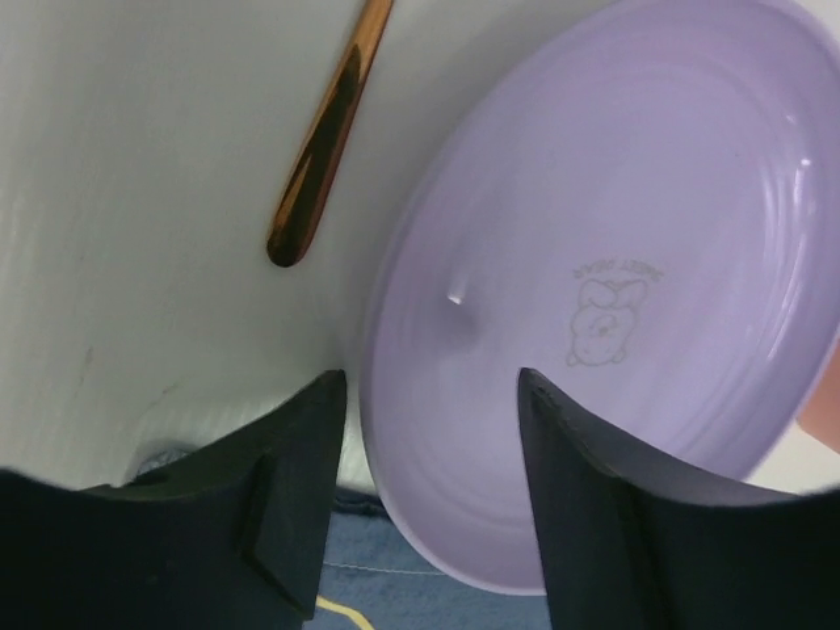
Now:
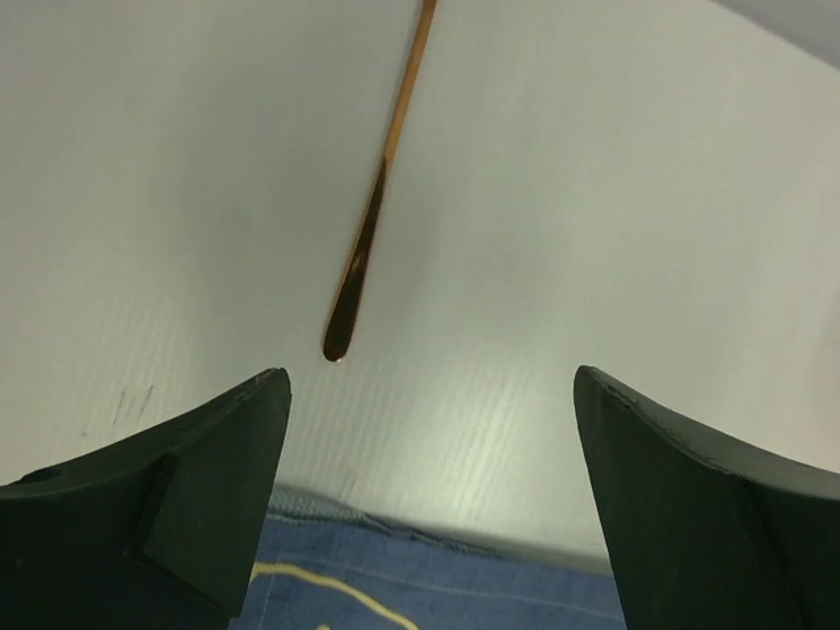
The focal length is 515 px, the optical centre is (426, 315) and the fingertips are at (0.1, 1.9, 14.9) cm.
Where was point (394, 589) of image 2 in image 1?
[341, 577]
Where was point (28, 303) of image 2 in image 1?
out of view
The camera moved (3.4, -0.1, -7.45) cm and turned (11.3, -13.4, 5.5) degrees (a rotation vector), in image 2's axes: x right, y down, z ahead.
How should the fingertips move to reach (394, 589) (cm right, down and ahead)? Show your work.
Same point in image 1: (341, 577)
Lens distortion: small
Without the rotation = (341, 577) rotated by (-11.3, 13.4, -5.5) degrees = (493, 721)
Parallax in y = 721 - 589 = 132 px
Pixels from centre = 721 - 315 = 406 px
Depth = (focal length · move down - pixels from centre · move ahead) / parallax = (515 · (-0.1) - 406 · (-7.45)) / 132 = (-51.5 - (-3024.7)) / 132 = 2973.2 / 132 = 22.5 cm
Right of the camera = (x - centre x) · depth / focal length = (394 - 426) · 22.5 / 515 = -1.4 cm
Down from the camera = (y - centre y) · depth / focal length = (589 - 315) · 22.5 / 515 = 12.0 cm
From the fingertips = (right, down, depth) - fingertips = (-1.4, 12.0, 22.5) - (0.1, 1.9, 14.9) = (-1.5, 10.1, 7.6) cm
Between the fingers? no
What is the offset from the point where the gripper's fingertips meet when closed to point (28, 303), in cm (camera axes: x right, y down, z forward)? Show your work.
Same point in image 1: out of view, so can't triangulate
Depth by eye ≈ 18.9 cm
Right of the camera ≈ -14.9 cm
Down from the camera ≈ -0.5 cm
From the fingertips = (right, down, depth) - fingertips = (-14.9, -0.5, 18.9) - (0.1, 1.9, 14.9) = (-15.0, -2.4, 4.0) cm
Between the fingers? no
